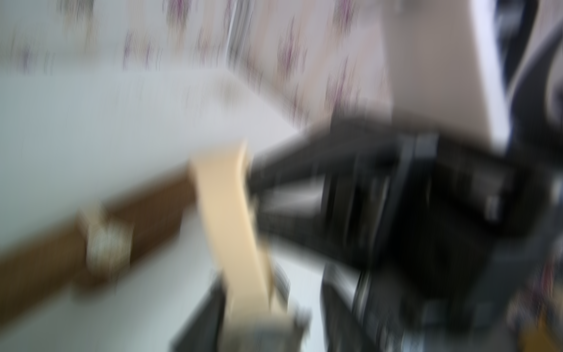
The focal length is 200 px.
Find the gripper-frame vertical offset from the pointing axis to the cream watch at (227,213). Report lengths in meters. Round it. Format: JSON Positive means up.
{"up_m": 0.05}
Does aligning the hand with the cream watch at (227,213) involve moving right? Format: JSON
{"value": false}
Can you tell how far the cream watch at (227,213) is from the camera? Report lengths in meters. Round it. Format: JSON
{"value_m": 0.06}
